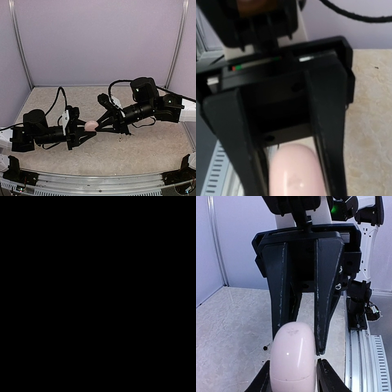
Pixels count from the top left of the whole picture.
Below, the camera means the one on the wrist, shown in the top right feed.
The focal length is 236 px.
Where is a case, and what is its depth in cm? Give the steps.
Location: (297, 185)
Edges: (269, 184), (323, 182)
Size in the image = sqrt((323 - 269)^2 + (184 - 182)^2) = 54 px
Physical size: about 2.1 cm
Depth = focal length * physical size / size in the image = 236 * 2.1 / 54 = 9.2 cm
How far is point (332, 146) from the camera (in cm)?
10.8
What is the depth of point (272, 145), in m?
0.17
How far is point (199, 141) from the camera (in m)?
0.48
